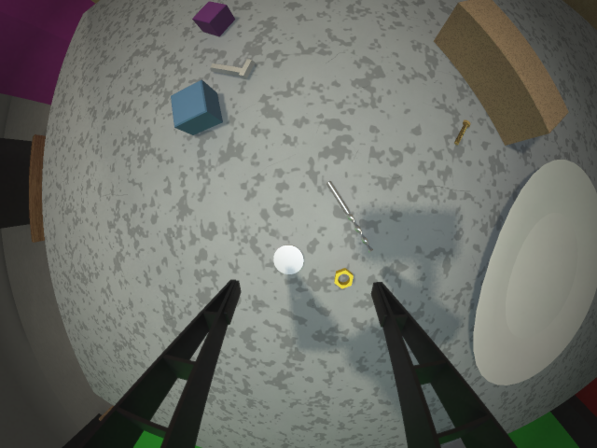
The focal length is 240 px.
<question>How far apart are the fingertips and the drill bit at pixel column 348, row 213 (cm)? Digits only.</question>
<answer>7.3</answer>
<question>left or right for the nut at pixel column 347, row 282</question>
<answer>right</answer>
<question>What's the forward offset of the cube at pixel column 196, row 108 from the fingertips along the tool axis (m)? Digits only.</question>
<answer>0.075</answer>
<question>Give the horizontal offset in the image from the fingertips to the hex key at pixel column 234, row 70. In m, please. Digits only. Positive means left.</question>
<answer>0.060</answer>
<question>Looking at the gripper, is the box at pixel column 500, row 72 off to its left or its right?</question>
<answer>right</answer>
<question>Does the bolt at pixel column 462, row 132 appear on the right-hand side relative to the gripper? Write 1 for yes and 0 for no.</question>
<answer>1</answer>
